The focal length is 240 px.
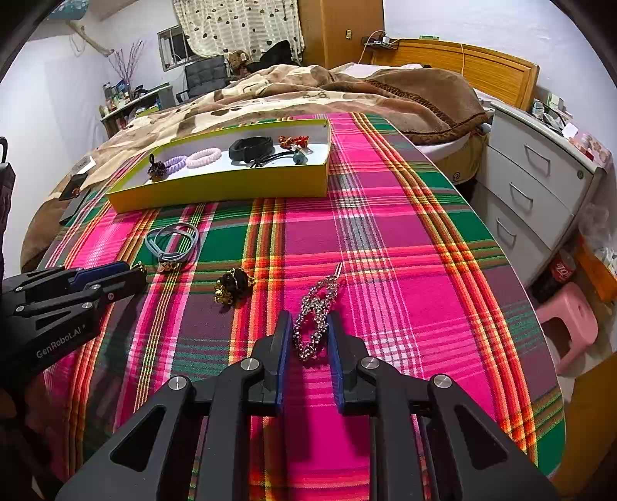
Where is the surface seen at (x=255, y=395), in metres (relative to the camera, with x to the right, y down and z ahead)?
(-0.016, 0.043, 0.065)

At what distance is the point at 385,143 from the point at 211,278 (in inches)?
11.34

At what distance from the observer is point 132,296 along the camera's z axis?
0.15 m

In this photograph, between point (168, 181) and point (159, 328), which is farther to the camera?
point (168, 181)

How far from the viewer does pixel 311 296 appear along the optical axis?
0.14 m

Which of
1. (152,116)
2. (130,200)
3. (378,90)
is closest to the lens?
(130,200)

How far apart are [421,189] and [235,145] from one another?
0.751ft

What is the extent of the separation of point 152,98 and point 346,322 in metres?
2.65

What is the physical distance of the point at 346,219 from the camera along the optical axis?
18.7 cm

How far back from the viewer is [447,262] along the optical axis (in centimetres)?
15.0

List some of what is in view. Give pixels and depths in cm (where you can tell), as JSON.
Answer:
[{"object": "plaid cloth", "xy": [386, 239], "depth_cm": 16.9}, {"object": "pink stool", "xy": [571, 320]}, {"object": "brown blanket", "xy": [347, 93], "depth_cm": 79.5}, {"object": "silver rhinestone hair clip", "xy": [316, 316], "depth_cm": 12.6}]

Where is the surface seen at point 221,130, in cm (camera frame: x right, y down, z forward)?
(-12.8, -19.2, 30.3)

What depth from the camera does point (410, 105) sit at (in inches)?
23.74

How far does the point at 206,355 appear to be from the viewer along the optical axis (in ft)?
0.39

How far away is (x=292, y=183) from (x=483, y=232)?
17.7 cm

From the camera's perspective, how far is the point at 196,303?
0.471 ft

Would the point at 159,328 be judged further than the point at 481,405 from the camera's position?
Yes

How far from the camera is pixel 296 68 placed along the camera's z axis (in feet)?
3.60
